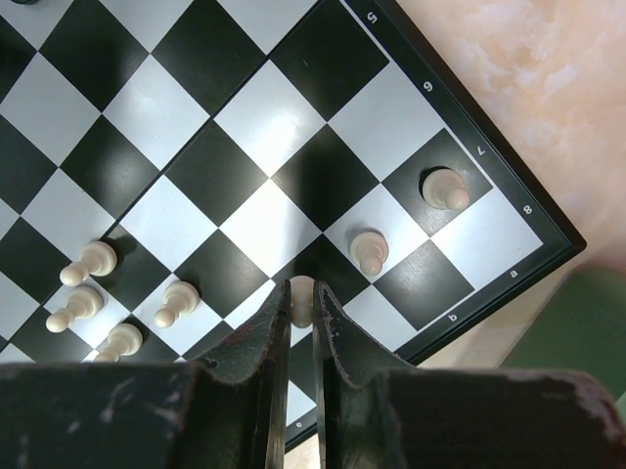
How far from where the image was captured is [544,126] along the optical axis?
15.7cm

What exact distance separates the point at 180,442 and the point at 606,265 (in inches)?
8.01

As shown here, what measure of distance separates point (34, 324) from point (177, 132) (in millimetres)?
124

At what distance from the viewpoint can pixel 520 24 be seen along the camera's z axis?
0.480 ft

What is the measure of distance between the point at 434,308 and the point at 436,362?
0.044 meters

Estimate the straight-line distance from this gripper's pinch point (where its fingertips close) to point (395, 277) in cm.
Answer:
4.3

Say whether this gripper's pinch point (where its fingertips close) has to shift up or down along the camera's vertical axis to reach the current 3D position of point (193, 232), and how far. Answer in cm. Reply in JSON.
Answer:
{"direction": "up", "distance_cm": 2.3}

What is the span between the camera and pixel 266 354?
8.0 centimetres

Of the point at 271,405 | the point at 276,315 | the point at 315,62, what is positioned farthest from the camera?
the point at 315,62

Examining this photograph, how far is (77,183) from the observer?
0.531ft

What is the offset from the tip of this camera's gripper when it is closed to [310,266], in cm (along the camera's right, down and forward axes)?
(0.3, -0.8, 1.7)

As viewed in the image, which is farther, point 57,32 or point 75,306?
point 75,306

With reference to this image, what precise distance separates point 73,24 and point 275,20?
7.6cm

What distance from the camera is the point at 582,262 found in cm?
17.4

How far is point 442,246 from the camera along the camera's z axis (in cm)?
15.9

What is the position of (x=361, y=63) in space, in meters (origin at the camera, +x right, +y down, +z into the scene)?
(0.018, -0.064, 0.140)

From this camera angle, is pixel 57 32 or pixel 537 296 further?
pixel 537 296

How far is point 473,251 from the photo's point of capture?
159mm

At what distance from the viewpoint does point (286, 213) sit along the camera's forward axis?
0.524 feet

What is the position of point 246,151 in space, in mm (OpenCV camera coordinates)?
(-26, -34, 153)

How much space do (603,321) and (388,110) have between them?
0.116m

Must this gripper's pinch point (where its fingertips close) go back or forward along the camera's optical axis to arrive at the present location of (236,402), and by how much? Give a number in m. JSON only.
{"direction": "back", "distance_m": 0.105}

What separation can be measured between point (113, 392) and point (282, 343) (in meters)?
0.061

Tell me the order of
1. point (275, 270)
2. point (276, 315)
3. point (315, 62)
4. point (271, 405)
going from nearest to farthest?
point (271, 405)
point (276, 315)
point (315, 62)
point (275, 270)

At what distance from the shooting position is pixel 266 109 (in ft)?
0.483

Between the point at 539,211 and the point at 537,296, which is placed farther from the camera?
the point at 537,296

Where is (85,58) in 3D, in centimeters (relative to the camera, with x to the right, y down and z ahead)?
(-8.7, -6.9, 14.6)
